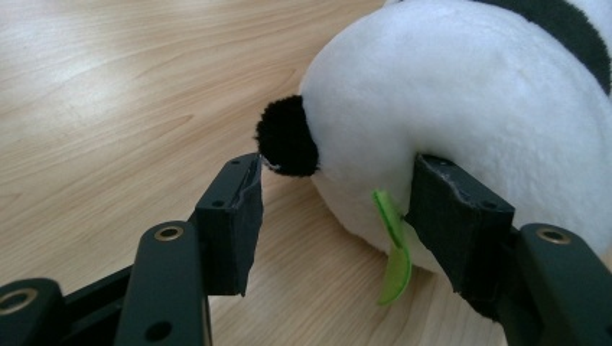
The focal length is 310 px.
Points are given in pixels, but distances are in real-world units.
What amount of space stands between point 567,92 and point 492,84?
0.090 feet

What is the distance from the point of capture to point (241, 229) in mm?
78

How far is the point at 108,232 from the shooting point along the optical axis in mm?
139

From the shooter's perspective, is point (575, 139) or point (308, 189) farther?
point (308, 189)

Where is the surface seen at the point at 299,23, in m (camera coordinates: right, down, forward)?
(-0.007, -0.145, 0.303)

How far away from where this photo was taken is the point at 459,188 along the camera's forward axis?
3.10 inches

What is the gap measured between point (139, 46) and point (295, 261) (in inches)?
7.35

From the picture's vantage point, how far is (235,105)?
0.690 ft

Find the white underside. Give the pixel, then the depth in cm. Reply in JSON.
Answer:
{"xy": [462, 94], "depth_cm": 10.8}

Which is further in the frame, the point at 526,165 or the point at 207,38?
the point at 207,38

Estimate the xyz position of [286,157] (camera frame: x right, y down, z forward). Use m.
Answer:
(-0.007, -0.006, 0.115)

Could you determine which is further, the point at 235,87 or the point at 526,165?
the point at 235,87

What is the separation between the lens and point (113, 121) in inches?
6.93

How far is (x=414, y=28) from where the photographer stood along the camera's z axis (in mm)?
105

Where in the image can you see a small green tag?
(393, 253)

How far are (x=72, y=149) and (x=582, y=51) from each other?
0.803ft

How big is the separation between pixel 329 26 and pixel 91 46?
0.690ft

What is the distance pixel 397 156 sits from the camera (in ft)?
0.324

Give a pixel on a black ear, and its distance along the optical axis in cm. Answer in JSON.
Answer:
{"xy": [287, 137], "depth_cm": 10.3}

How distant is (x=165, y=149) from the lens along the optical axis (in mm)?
174
